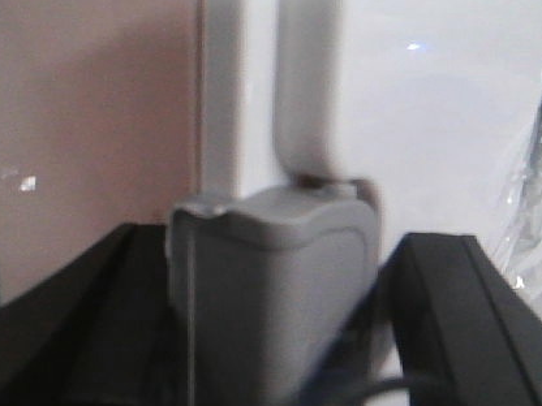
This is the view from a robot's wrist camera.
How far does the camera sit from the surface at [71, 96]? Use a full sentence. The picture puts the surface at [71, 96] at a depth of 4.2 in.
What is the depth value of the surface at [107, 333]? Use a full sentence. The distance between the lens and the surface at [107, 333] is 3.4 in.
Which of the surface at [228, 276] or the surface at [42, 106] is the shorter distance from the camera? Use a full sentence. In the depth comparison of the surface at [228, 276] and the surface at [42, 106], the closer one is the surface at [228, 276].
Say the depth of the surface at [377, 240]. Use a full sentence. The z-distance from the camera to the surface at [377, 240] is 4.4 in.
